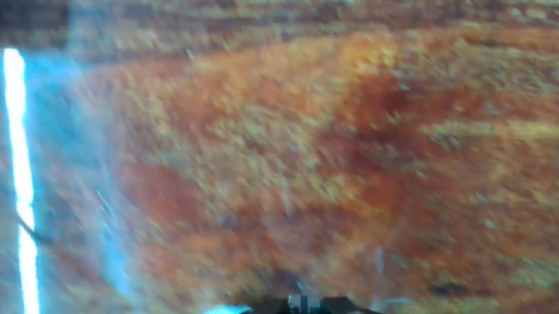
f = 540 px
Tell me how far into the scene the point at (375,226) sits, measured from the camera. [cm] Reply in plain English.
The z-distance from the camera to the point at (375,226) is 28.5 centimeters.
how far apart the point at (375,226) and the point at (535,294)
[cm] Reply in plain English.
The vector from the point at (375,226) to the point at (535,294) has a length of 9.2 centimeters.
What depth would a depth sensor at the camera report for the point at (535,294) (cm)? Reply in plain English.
Looking through the camera, the point at (535,294) is about 28.0 centimeters away.
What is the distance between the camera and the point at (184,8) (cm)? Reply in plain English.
The point at (184,8) appears at a camera distance of 27.5 centimeters.
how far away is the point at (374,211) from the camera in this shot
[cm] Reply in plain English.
In camera coordinates, the point at (374,211) has a depth of 28.3 centimeters.
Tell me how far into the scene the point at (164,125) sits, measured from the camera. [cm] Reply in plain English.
Along the camera's viewing axis, the point at (164,125) is 29.0 centimeters out.
